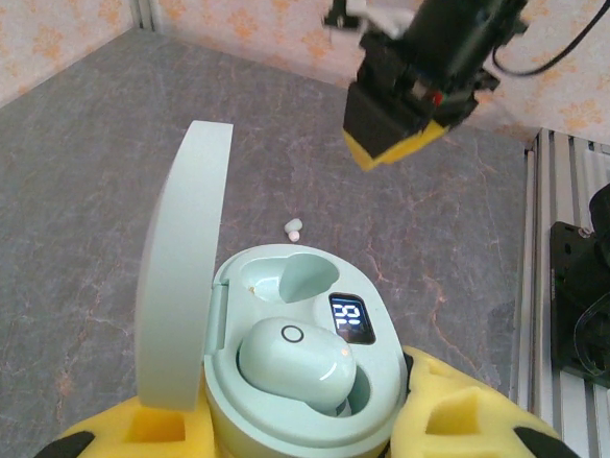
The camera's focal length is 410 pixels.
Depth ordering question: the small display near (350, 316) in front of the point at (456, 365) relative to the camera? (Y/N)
Y
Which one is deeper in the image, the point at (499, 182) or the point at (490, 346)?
the point at (499, 182)
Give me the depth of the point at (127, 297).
393mm
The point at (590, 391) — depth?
383mm
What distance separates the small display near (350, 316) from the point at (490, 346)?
368mm
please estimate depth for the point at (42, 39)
599mm
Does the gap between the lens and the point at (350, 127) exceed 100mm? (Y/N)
Y
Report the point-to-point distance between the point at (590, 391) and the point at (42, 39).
818mm
